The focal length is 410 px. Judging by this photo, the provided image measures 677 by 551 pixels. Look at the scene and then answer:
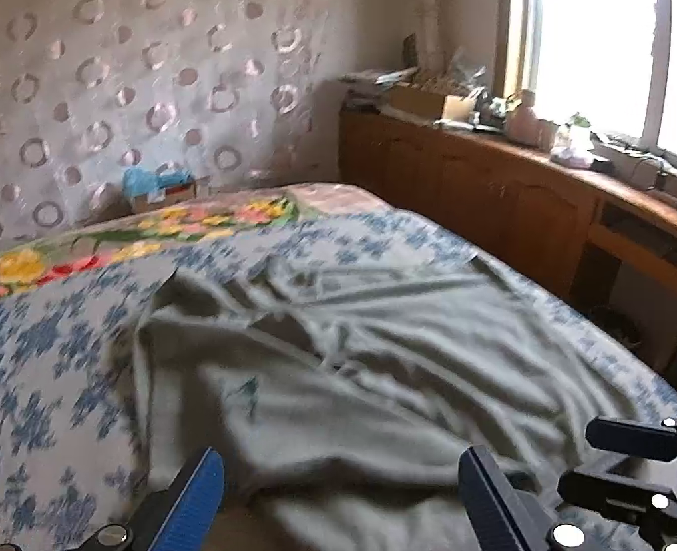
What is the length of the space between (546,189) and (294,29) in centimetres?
148.8

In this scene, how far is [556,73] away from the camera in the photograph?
1.620 m

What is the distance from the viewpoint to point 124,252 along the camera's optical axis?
101.5cm

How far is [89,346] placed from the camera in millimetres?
287

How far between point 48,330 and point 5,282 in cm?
81.8

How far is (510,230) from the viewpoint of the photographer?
59.37 inches

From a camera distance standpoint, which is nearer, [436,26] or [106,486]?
[106,486]

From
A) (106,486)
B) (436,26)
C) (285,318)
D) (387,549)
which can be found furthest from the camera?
(436,26)

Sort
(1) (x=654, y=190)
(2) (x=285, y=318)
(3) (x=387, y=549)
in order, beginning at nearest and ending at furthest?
(3) (x=387, y=549)
(2) (x=285, y=318)
(1) (x=654, y=190)

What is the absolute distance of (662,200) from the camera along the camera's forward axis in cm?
114.6

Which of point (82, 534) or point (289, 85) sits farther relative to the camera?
point (289, 85)

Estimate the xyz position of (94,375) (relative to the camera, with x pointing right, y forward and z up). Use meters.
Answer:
(-0.179, 0.258, -0.065)

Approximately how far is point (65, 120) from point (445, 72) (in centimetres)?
188.7

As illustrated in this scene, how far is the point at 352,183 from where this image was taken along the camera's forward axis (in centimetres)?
230.3

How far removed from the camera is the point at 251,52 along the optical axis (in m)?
1.855

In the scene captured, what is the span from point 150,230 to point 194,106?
3.282 feet

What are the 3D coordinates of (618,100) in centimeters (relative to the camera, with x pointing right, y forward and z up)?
(120.0, 139.0, 84.1)

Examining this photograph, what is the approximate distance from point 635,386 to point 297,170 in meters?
2.155

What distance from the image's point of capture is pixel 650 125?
1.271 metres

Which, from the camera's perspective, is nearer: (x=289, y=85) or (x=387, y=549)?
(x=387, y=549)

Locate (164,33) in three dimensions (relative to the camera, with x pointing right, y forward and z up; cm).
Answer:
(-80.2, 160.1, 119.8)

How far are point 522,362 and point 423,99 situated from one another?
70.96 inches

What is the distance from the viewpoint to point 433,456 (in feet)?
0.666
